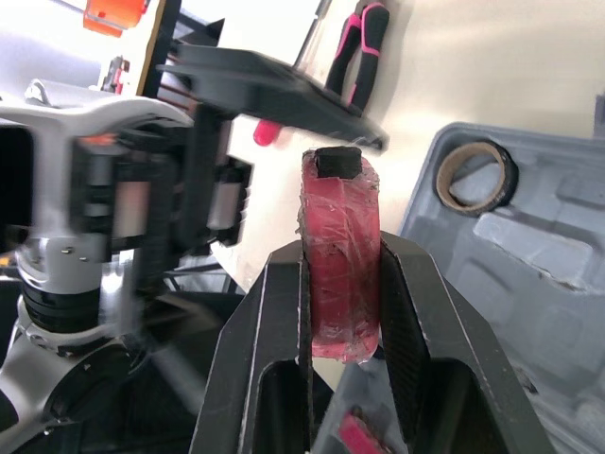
How far back from the lens is the red disc (m)? Answer in JSON. Answer: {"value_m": 0.083}
Roughly how long would you say the red disc is (m)? Answer in JSON. Answer: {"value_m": 0.051}
Please tell me the depth of the tape roll as seen from the camera. Answer in m. Answer in JSON. Answer: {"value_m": 0.200}
Is the red disc more than 0.03 meters in width? Answer in JSON. Answer: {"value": false}
From this vantage point, how far off is the pliers (m)? Answer in JSON. Answer: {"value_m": 0.279}
